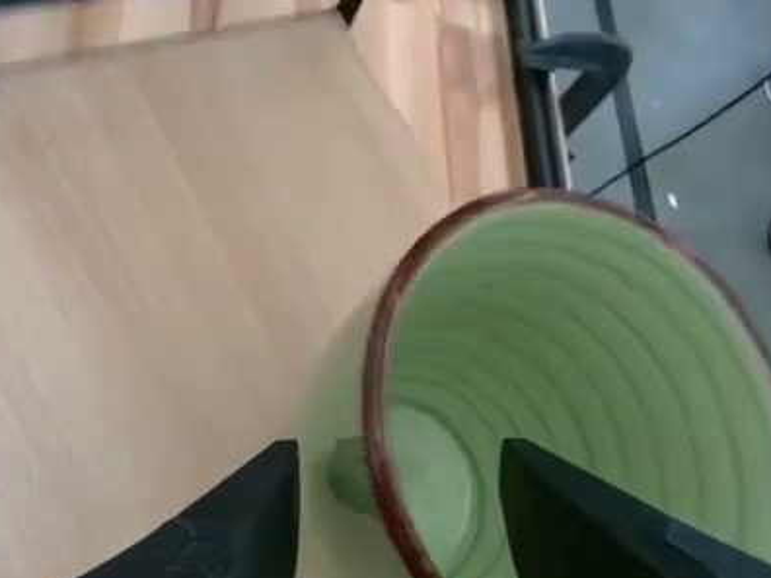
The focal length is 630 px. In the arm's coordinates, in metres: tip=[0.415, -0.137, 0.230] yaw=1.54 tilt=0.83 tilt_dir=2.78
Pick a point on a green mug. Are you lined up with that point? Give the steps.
Green mug: at (550, 331)
Spot straight below the gripper: (281, 531)
Offset right in the picture ≈ 0.045 m
Offset up in the picture ≈ 0.038 m
Picture right, in the arm's axes = (cos(yaw), sin(yaw)) = (cos(1.54), sin(1.54)) = (0.031, 1.000)
Picture up, in the arm's axes = (-sin(yaw), cos(yaw)) = (-1.000, 0.031)
Move = offset right × picture right + offset up × picture up = 0.045 × (0.031, 1.000) + 0.038 × (-1.000, 0.031) = (-0.037, 0.046) m
New position = tip + move = (0.415, -0.137) + (-0.037, 0.046) = (0.378, -0.091) m
Length of the move = √((-0.037)² + 0.046²) = 0.059 m
Lined up (within 0.02 m)? 0.059 ≥ 0.02, so no
